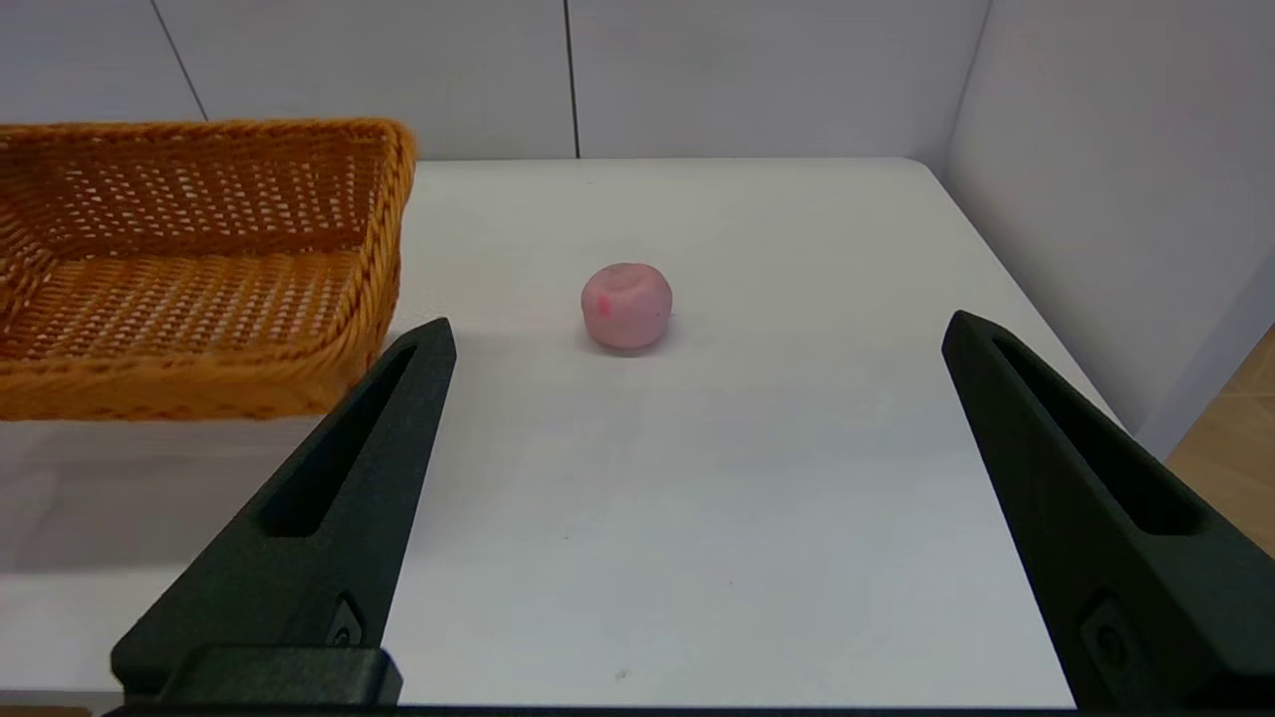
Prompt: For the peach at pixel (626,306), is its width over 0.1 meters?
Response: No

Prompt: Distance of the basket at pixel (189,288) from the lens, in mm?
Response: It's roughly 410 millimeters from the lens.

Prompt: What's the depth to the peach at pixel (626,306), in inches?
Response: Close to 15.8 inches.

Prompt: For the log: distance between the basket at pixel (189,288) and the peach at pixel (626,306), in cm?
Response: Roughly 28.1 centimeters.

